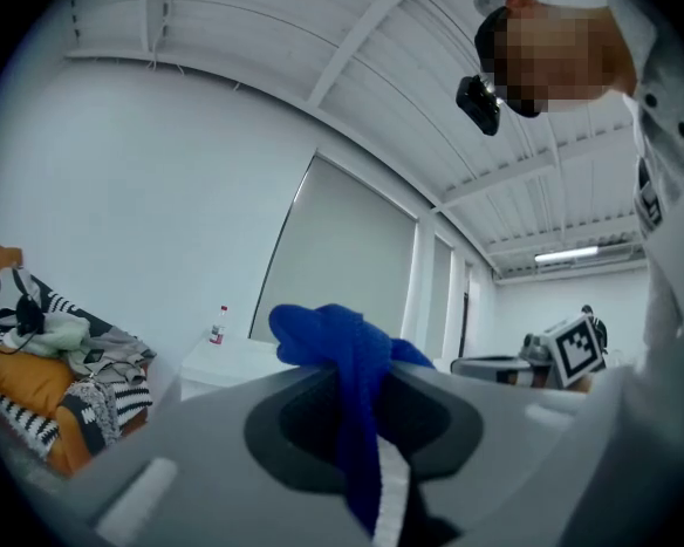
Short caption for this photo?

Gripper view inside a white room

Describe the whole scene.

A wide-angle wrist camera looks across a white room with a beamed ceiling and covered windows, with a blue cloth held up close in front of it. A person wearing head-mounted gear leans in at the upper right, and clothes are piled on a seat at the left. Another device with a black-and-white square marker is visible on the right.

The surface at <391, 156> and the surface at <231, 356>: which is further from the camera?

Looks like the surface at <391, 156>.

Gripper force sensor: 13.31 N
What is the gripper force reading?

The gripper force sensor reads 13.31 N.

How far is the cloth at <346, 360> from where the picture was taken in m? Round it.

It's roughly 0.1 meters from the lens.

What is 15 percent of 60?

15 percent of 60 is 9.

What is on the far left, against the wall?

A seat piled with clothes and fabric

